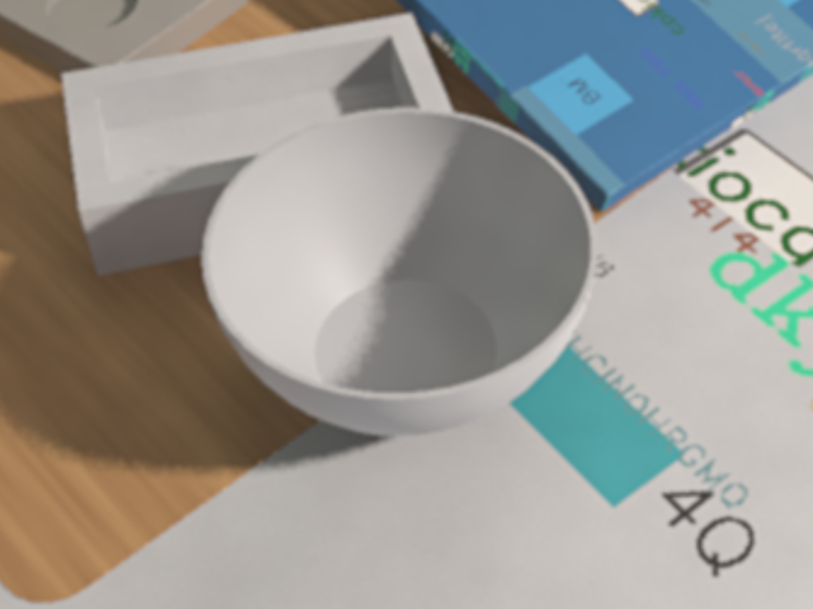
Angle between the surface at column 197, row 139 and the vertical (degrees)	90
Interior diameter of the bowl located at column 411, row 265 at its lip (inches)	3.6
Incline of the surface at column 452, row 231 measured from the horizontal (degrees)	52
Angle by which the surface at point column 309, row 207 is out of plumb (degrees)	27
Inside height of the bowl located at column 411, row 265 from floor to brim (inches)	1.7
